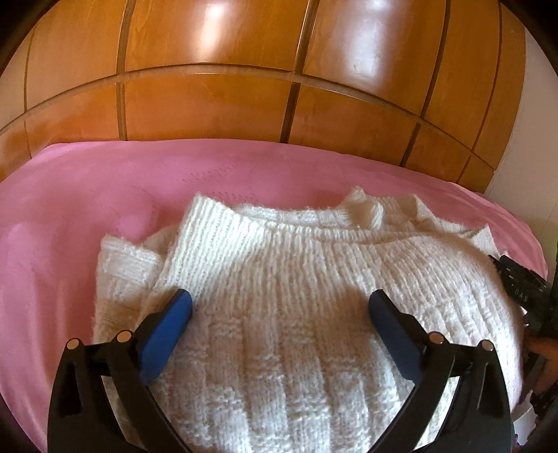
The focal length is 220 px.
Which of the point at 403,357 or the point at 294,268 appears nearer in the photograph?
the point at 403,357

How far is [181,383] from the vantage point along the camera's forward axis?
6.7 centimetres

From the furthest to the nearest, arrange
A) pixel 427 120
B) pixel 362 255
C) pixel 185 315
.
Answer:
1. pixel 427 120
2. pixel 362 255
3. pixel 185 315

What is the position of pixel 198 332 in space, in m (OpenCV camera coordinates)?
(-0.037, 0.048, 0.088)

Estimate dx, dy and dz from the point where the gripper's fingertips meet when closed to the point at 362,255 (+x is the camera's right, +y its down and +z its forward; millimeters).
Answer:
(57, -18, 4)

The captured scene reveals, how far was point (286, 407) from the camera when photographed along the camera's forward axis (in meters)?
0.065

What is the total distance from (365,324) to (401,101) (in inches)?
22.16

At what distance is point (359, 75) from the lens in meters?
0.357

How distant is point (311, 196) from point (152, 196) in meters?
0.191

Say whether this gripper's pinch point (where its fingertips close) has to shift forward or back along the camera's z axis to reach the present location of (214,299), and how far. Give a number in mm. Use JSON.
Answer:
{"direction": "back", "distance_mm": 28}

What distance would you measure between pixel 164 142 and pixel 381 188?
0.410 meters

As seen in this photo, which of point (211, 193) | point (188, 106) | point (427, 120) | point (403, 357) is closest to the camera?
point (403, 357)

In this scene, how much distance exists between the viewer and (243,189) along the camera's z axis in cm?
25.2

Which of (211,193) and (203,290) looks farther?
(211,193)

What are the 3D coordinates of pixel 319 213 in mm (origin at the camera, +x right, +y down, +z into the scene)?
(37, -15, 183)

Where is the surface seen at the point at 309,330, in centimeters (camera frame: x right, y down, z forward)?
(1.5, 4.8, 9.4)

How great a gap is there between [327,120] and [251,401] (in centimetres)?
50.1

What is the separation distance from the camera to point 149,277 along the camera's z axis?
10.1 centimetres

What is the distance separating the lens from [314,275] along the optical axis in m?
0.120

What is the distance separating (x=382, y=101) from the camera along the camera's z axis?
1.333 feet

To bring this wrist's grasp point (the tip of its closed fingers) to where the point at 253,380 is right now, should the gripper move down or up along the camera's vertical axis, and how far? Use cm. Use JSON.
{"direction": "down", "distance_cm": 2.8}

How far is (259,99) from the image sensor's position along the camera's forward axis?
1.230 feet

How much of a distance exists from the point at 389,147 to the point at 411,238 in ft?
1.545

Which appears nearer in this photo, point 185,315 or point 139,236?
point 185,315

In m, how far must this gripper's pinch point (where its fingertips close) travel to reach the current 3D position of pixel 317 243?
0.039

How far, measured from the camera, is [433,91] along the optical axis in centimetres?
38.0

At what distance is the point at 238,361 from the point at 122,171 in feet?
0.927
